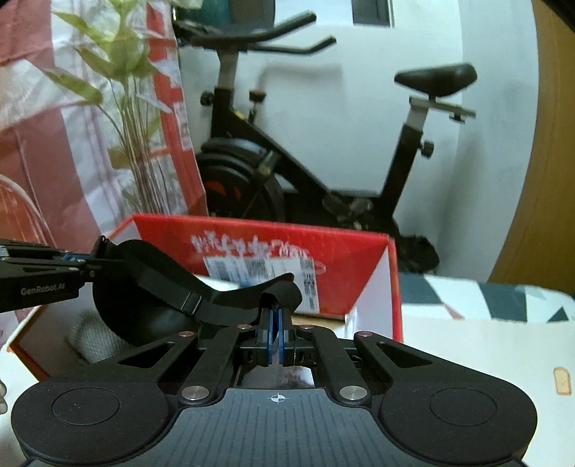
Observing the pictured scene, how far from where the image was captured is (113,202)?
50.6 centimetres

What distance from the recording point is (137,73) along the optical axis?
0.46 m

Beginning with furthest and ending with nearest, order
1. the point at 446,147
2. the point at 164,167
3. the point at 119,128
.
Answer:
1. the point at 446,147
2. the point at 164,167
3. the point at 119,128

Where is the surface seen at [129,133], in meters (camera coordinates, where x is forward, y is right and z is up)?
(0.501, -0.333, 0.267)

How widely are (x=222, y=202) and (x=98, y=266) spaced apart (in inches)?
30.84

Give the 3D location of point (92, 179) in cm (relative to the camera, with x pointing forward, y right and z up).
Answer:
(44.2, -37.6, 14.7)

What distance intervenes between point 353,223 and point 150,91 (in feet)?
1.97

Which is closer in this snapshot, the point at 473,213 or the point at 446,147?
the point at 473,213

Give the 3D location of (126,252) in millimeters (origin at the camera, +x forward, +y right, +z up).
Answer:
(208, -129, -2)

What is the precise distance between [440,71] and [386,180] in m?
0.36

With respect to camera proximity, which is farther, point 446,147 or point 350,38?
point 446,147

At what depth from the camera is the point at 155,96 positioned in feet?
1.78

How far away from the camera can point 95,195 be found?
1.501ft

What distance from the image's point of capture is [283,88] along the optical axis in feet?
2.92

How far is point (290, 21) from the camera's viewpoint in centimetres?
38.9

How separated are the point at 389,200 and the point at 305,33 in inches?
26.85

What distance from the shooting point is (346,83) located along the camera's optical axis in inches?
31.79

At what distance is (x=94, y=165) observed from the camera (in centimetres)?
43.8

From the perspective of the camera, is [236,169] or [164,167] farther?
[236,169]

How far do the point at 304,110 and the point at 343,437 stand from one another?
104.4 centimetres

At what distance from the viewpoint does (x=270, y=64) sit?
84.5cm

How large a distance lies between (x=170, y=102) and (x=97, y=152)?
0.867 ft

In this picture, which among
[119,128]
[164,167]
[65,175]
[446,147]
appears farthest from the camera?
[446,147]
